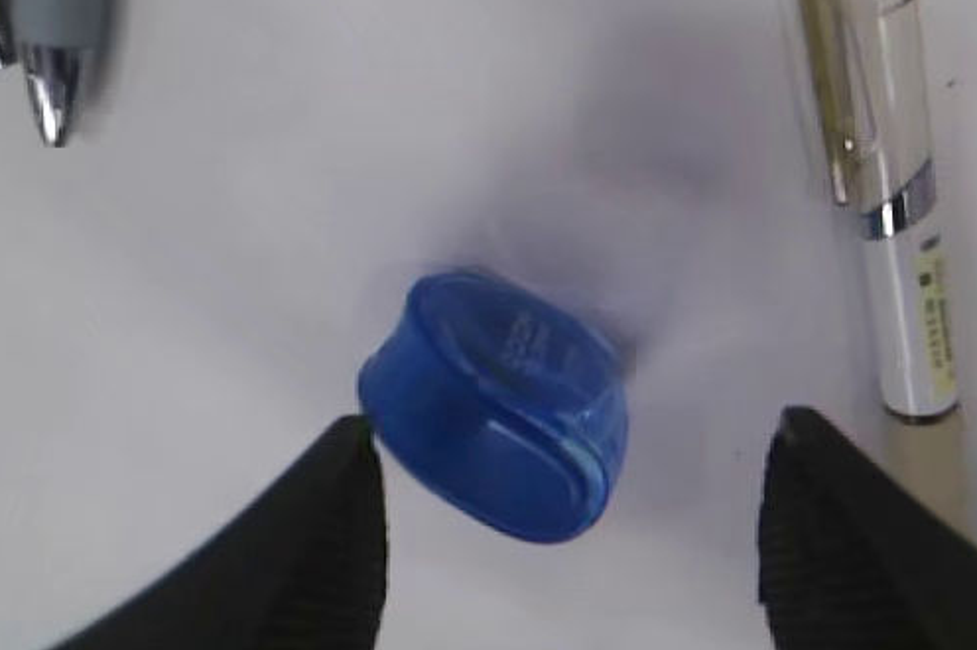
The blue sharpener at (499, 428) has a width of 3.8 cm.
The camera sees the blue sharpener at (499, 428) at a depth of 12.8 cm.
